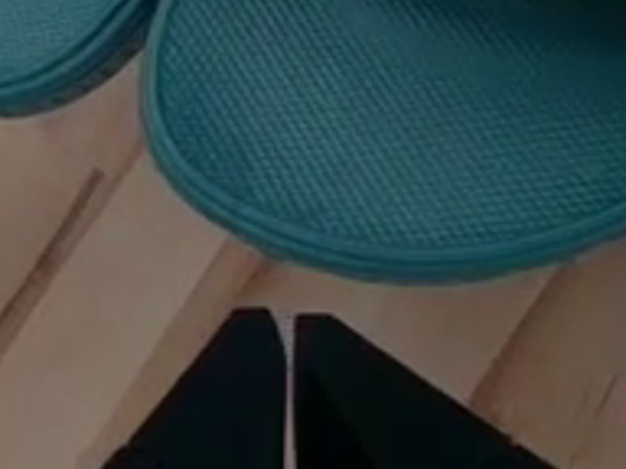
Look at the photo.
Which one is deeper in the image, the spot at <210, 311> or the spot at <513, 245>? the spot at <210, 311>
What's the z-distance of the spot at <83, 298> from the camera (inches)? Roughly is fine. 14 inches
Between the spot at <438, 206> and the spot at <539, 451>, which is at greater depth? the spot at <539, 451>
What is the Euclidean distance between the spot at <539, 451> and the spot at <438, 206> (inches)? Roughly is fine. 7 inches
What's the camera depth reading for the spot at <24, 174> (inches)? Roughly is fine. 15 inches
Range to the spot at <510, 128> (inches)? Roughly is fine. 7 inches
